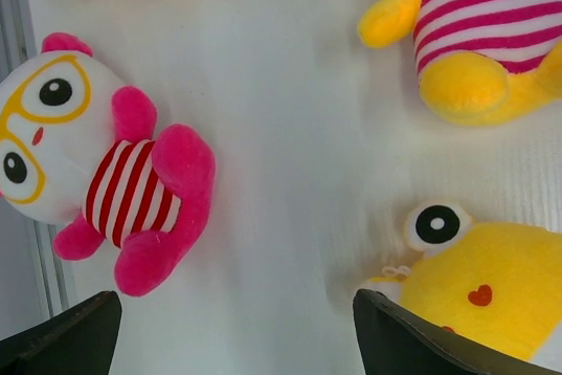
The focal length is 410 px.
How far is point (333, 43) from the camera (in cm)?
29.2
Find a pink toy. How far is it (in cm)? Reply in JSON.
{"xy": [74, 156], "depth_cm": 26.8}
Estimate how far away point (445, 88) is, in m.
0.215
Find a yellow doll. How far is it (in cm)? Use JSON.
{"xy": [489, 51], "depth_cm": 21.5}
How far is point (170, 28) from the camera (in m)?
0.321
